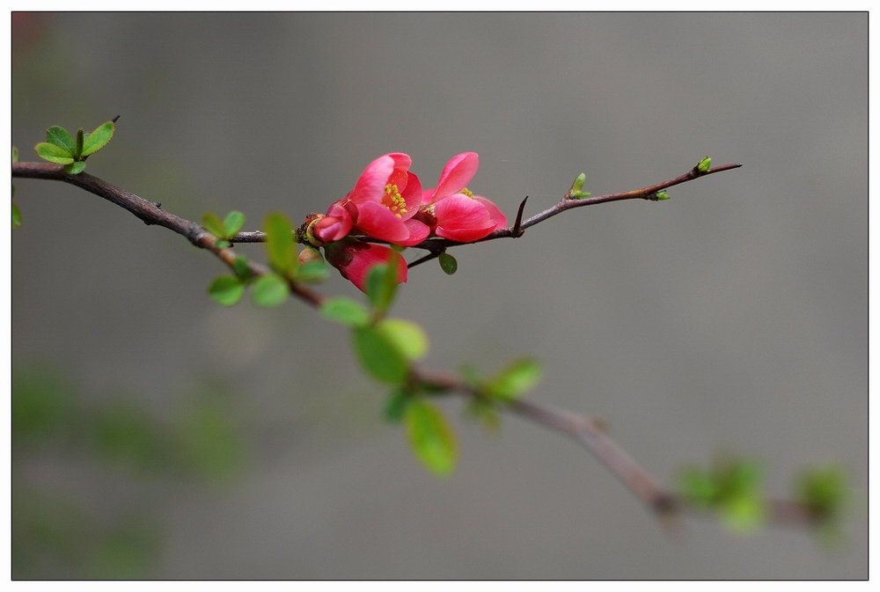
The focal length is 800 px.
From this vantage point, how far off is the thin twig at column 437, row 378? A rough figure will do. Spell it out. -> Nineteen centimetres
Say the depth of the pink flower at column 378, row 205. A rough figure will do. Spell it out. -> Twenty-two centimetres
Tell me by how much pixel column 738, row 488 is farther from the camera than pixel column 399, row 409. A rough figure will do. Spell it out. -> Six centimetres
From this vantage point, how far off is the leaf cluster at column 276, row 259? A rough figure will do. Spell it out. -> Twenty centimetres
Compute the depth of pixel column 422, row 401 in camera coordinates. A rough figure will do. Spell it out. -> Nineteen centimetres
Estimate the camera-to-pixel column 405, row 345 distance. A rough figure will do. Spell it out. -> Eighteen centimetres
